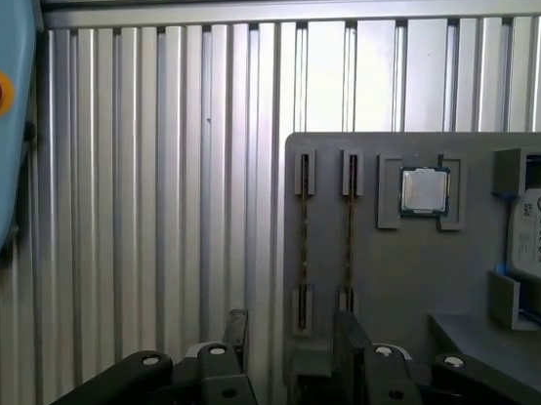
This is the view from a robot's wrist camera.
How far away does the surface at (211,169) sit from the point where this was shot?

32.1 centimeters, roughly.

The surface at (325,307) is how far from the surface at (98,114)?

~25.2 centimeters

What is the direct line distance between the surface at (128,360) and the surface at (211,169)?

They're about 23.1 centimeters apart.

What distance is the surface at (325,307) from the camera at?

31.4 centimeters or so.

Between the surface at (26,348) and the surface at (128,360), which is at greater depth?

the surface at (26,348)

